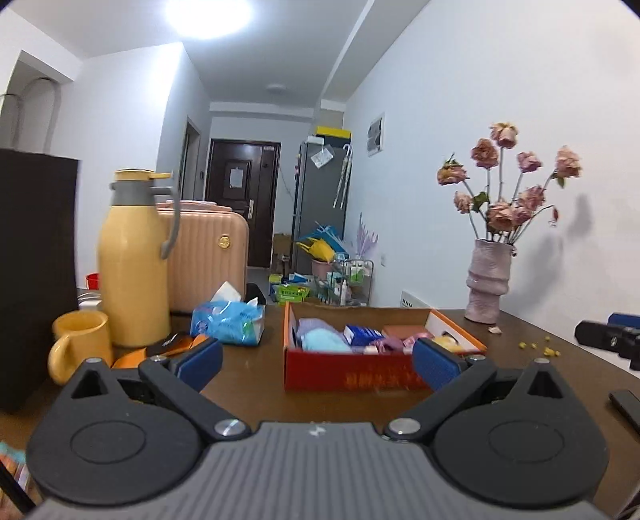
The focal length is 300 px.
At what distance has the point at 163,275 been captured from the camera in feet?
1.614

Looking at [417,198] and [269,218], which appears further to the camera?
[269,218]

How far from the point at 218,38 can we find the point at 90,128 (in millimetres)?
1606

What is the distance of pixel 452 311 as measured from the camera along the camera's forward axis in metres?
0.887

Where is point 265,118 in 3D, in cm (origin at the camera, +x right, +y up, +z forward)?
(-90.3, 248.3, 449.9)

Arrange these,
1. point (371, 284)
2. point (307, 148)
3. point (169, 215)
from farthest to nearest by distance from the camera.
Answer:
point (307, 148), point (371, 284), point (169, 215)

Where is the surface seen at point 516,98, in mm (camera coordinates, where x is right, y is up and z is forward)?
(751, 642, 815)

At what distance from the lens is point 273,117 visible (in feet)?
14.706

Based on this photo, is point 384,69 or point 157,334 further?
point 384,69

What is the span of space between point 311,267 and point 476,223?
231.3cm

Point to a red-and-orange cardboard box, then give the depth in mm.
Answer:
(352,374), 407 mm

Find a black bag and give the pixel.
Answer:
(36, 280)

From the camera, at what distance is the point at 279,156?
15.395ft

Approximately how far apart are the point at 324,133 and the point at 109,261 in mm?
3213

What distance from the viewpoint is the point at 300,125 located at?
4.622 meters

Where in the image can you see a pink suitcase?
(208, 260)

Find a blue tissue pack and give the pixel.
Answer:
(229, 322)

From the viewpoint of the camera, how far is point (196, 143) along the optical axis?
149.11 inches

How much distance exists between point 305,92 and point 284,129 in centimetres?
101.8

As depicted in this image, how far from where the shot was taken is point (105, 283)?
422mm

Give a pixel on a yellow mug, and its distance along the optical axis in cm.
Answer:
(80, 346), 31.1 cm

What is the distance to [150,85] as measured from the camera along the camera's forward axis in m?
2.226

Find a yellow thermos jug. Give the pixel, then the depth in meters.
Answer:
[133,260], 0.431 meters
